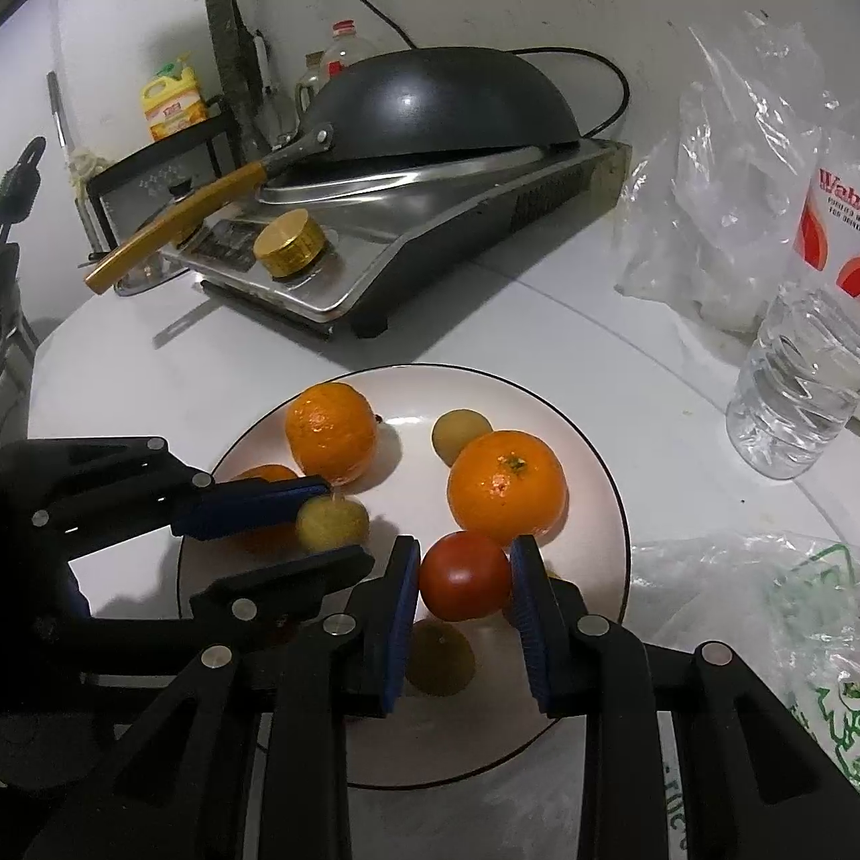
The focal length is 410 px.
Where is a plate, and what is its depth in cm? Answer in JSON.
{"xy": [611, 495], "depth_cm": 14.3}
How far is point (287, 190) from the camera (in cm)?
26.3
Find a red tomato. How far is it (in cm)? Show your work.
Position in the image: (462, 575)
Edge pixels: (458, 531), (471, 620)
Apparent size = √((471 − 458)² + (620 − 531)²) = 90 px
Real size ≈ 2.6 cm
Depth = focal length × real size ÷ apparent size = 410 × 2.6 ÷ 90 = 11.8 cm
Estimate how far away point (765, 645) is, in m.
0.12
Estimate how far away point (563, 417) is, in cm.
16.7
